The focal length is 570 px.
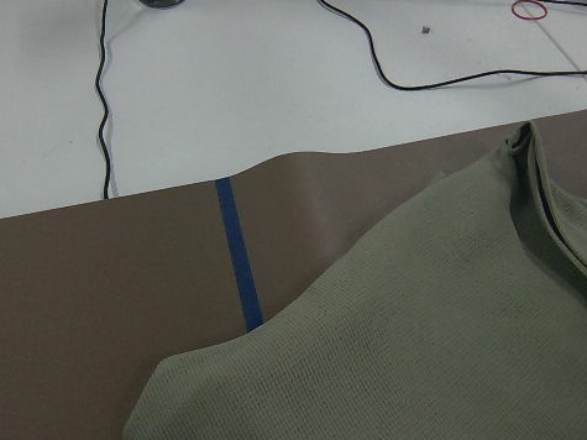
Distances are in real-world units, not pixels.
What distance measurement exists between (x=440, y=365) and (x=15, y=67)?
578 millimetres

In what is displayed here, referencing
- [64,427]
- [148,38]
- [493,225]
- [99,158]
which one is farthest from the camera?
[148,38]

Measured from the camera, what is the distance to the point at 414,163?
402 millimetres

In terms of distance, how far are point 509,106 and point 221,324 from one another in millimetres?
418

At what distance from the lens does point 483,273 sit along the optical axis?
34.3 centimetres

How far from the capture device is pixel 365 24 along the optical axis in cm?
69.2

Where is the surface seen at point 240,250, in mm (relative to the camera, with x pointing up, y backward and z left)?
(-19, -357, 33)

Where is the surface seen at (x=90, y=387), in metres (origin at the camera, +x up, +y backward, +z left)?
(-0.089, -0.303, 0.108)

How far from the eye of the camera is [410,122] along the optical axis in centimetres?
58.4

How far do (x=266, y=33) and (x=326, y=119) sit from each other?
6.41 inches

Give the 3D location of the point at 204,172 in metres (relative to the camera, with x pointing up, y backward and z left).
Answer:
(0.045, -0.546, 0.084)

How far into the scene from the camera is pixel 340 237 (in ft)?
1.188

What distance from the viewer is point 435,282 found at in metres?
0.339

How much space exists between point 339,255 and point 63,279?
168 millimetres

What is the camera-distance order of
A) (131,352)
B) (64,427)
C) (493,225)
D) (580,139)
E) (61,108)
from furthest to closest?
(61,108), (580,139), (493,225), (131,352), (64,427)

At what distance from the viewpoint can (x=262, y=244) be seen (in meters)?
0.360

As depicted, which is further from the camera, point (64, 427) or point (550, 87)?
point (550, 87)

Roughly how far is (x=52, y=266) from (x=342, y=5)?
51.1 centimetres

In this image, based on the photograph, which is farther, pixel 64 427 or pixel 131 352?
pixel 131 352

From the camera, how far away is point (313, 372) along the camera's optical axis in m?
0.306

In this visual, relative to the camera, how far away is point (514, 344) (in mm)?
313

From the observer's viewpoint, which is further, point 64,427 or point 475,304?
point 475,304

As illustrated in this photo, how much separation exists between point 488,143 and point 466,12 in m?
0.355
